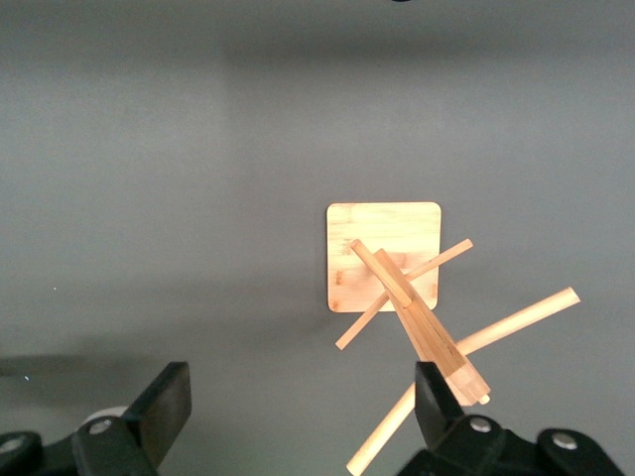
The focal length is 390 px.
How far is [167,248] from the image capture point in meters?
0.560

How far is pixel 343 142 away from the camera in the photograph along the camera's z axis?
1.756 feet

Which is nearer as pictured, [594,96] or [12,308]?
[594,96]

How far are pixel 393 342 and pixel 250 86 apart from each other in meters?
0.427

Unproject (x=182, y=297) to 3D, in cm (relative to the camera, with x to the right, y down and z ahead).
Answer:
(-20.7, 8.6, 57.4)

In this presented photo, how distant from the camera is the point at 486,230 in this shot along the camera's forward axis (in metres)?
0.559

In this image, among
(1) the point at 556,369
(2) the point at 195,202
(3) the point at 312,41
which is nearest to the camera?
(3) the point at 312,41

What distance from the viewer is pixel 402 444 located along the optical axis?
0.621 m

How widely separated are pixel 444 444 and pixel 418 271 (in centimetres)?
33.8

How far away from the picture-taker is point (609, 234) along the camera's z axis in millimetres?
560

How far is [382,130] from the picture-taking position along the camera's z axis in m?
0.533

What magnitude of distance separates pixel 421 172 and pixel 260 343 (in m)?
0.349

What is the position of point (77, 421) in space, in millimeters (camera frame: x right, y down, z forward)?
(-389, 293, 610)

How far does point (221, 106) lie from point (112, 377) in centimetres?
44.7

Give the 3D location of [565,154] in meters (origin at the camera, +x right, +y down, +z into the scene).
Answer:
(0.347, -0.121, 0.539)

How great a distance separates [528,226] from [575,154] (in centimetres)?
11.9

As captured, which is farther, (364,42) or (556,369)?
(556,369)

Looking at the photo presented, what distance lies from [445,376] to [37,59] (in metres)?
0.630

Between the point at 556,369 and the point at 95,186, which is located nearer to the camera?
the point at 95,186

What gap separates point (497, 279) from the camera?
572 mm

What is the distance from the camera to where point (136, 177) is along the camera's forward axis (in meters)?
0.542

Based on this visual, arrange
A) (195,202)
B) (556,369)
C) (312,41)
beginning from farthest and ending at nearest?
1. (556,369)
2. (195,202)
3. (312,41)

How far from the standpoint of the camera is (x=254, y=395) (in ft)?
1.979
